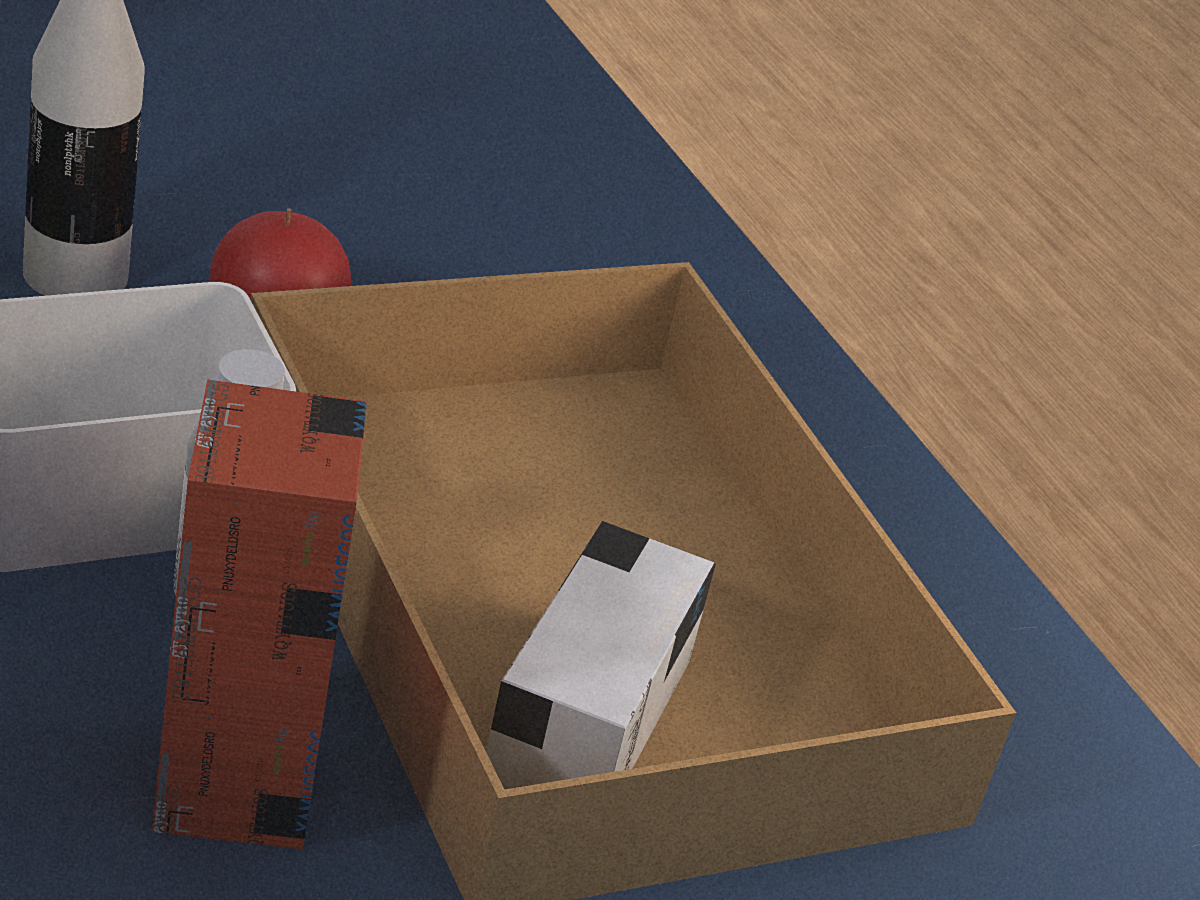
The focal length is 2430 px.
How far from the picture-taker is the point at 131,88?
1.319 m

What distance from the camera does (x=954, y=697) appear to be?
46.10 inches

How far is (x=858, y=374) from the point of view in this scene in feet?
4.834

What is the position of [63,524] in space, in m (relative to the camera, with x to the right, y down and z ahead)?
(-0.263, 0.036, 1.190)

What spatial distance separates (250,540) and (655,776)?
0.694ft

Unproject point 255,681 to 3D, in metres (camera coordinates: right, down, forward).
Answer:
(-0.145, 0.097, 1.022)

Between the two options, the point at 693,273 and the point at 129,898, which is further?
the point at 693,273

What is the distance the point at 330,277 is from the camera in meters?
1.352

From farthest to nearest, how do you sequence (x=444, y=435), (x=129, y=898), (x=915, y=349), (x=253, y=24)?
(x=915, y=349), (x=253, y=24), (x=444, y=435), (x=129, y=898)

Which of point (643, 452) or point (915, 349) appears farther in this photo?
point (915, 349)

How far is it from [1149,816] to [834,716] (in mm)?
163

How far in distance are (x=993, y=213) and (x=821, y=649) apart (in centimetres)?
178.5

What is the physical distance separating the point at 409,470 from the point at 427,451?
21 millimetres

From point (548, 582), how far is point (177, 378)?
0.230m

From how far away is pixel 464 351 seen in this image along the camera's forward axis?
4.489ft

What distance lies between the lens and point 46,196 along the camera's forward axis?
1348 mm

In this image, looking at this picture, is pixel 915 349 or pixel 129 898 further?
pixel 915 349

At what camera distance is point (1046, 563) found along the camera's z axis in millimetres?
2408

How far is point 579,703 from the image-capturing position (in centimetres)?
108.9

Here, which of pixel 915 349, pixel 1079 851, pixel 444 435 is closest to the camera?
pixel 1079 851

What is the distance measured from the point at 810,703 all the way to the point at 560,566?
15.1cm

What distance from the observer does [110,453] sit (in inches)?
46.25

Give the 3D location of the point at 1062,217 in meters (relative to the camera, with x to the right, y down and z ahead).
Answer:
(0.568, -0.285, 2.982)
